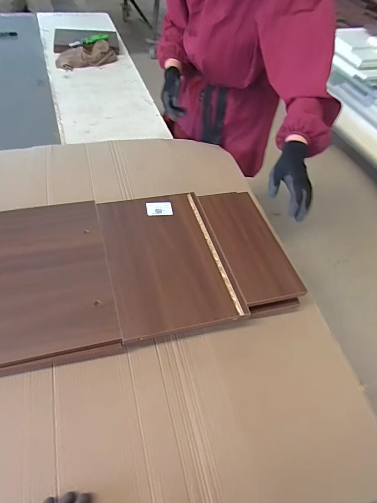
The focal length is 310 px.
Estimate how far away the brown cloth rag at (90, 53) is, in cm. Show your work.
Edges: (55, 65), (114, 51)
Physical size: about 28.4 cm
Size in pixels = sqrt((114 - 55)^2 + (65 - 51)^2) = 61 px
Depth = focal length * physical size / size in pixels = 310 * 28.4 / 61 = 144.3 cm
